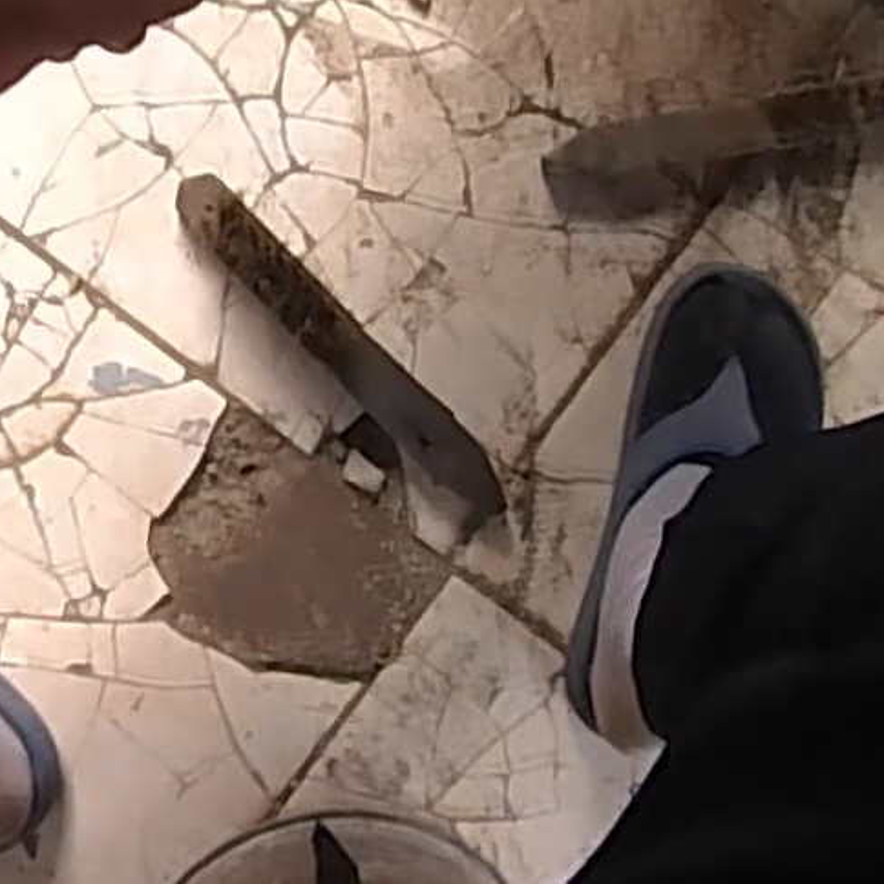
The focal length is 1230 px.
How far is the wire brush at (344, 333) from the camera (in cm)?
65.5
